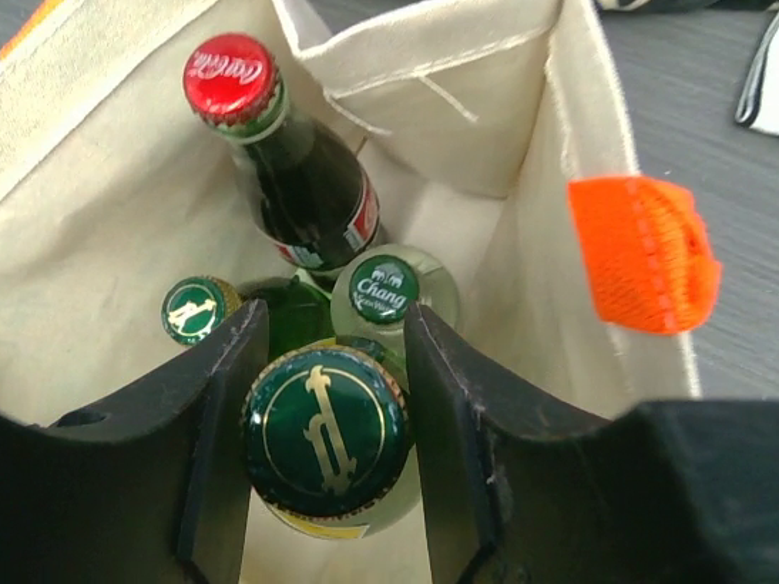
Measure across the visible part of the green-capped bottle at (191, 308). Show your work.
Actual span ≈ 2.7 cm
Edges: (167, 331), (224, 280)
Span in pixels = √((224 - 167)² + (331 - 280)²) = 76 px
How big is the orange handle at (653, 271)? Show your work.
Actual span ≈ 3.6 cm
Edges: (631, 177), (669, 333)
Span in pixels = √((669 - 631)² + (333 - 177)²) = 161 px
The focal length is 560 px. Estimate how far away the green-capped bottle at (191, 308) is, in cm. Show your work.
Depth = focal length × actual span / span in pixels = 560 × 2.7 / 76 = 19.9 cm
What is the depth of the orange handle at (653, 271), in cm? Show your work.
Depth = focal length × actual span / span in pixels = 560 × 3.6 / 161 = 12.5 cm
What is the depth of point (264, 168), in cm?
19.7
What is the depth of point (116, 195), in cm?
23.2
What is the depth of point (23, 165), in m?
0.195
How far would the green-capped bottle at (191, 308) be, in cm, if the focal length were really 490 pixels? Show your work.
Depth = focal length × actual span / span in pixels = 490 × 2.7 / 76 = 17.4 cm
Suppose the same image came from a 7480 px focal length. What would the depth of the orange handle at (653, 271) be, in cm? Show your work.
Depth = focal length × actual span / span in pixels = 7480 × 3.6 / 161 = 167.3 cm
